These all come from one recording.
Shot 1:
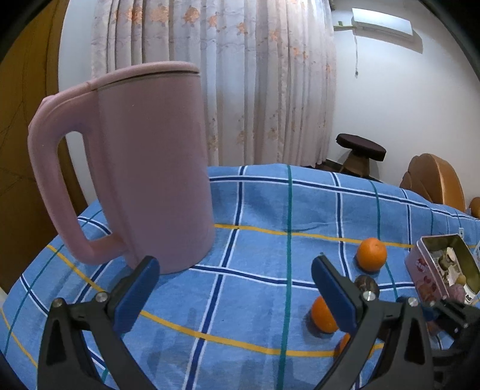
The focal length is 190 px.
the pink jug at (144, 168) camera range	13.4 cm
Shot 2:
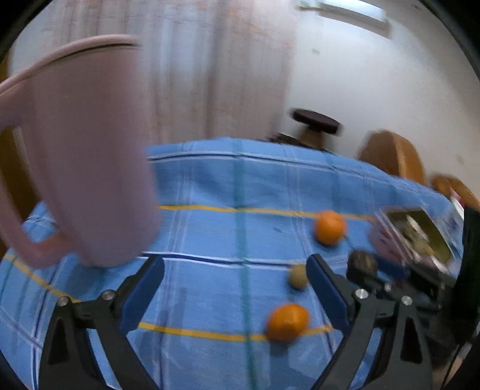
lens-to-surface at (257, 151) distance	26.4 cm
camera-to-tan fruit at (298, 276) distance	16.1 cm
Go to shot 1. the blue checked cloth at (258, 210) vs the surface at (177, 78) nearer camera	the surface at (177, 78)
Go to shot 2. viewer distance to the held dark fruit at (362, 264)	13.8 cm
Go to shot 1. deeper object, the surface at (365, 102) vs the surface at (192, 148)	the surface at (365, 102)
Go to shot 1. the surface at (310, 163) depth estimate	200.8 cm
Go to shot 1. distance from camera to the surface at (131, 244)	16.7 cm
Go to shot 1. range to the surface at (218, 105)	93.6 cm
